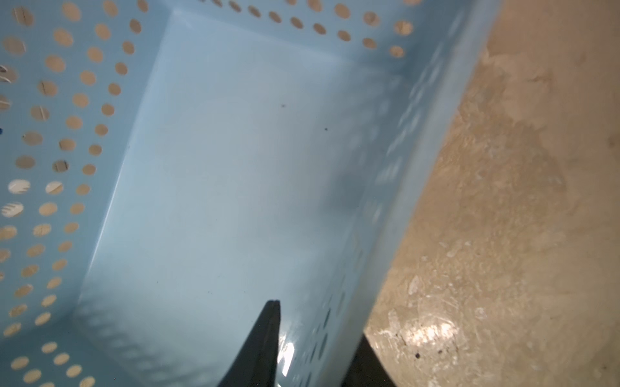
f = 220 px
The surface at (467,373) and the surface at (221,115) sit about 21.6cm from each other.
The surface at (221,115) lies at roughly 15.2cm from the camera.
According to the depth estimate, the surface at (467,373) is 12.8cm from the camera.
